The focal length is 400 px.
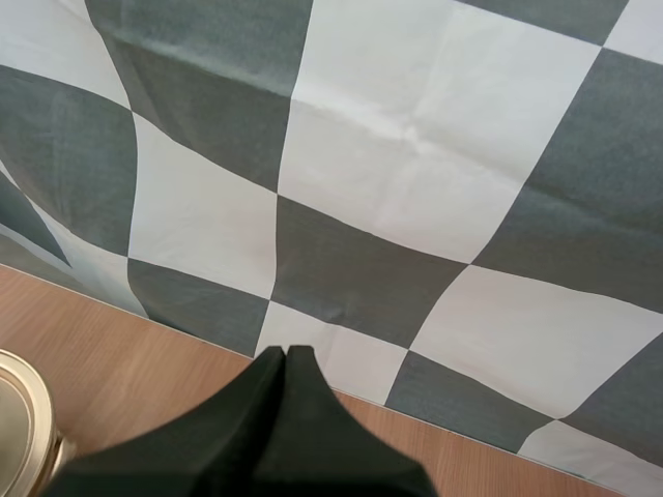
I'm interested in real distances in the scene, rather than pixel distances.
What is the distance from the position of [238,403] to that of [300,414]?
12 mm

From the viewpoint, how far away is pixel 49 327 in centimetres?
43.6

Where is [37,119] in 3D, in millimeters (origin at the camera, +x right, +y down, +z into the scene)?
(-273, -123, 367)

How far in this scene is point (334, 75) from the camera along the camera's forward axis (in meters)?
0.251

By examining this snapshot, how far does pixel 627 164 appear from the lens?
21.7 centimetres

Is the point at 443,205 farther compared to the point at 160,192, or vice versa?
the point at 160,192

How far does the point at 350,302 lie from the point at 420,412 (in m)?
0.161

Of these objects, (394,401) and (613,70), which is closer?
(613,70)

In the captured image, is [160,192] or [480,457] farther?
[480,457]

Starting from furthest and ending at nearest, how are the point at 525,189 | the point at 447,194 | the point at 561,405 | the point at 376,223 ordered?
the point at 561,405
the point at 376,223
the point at 447,194
the point at 525,189

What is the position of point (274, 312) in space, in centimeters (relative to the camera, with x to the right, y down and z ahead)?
(-6.5, 6.4, 43.5)

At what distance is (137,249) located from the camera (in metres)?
0.424

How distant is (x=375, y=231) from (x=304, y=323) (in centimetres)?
16.8

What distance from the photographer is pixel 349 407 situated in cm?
44.2

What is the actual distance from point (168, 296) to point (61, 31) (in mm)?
263

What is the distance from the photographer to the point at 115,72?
12.50 inches

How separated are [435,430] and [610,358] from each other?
0.198 m

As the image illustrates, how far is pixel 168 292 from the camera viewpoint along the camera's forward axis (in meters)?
0.446

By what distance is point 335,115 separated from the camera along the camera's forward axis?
0.864 ft

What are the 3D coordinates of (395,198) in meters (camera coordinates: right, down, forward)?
(0.043, -0.038, 0.282)

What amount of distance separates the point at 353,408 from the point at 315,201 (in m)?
0.253

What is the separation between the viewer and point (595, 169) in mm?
224

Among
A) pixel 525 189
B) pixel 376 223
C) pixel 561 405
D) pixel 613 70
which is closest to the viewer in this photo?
pixel 613 70
